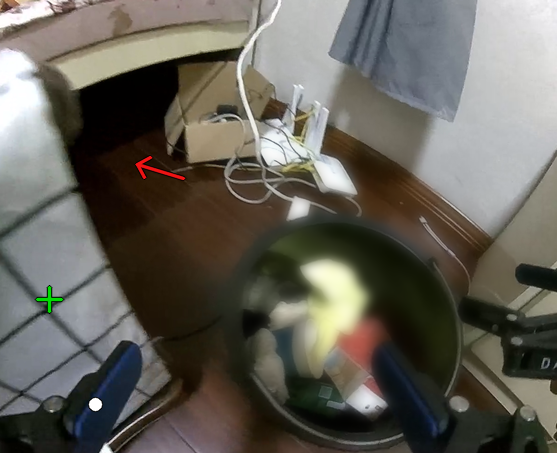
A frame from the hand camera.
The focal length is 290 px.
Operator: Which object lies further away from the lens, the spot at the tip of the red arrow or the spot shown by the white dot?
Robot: spot at the tip of the red arrow
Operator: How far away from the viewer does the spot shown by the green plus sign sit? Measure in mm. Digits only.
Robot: 76
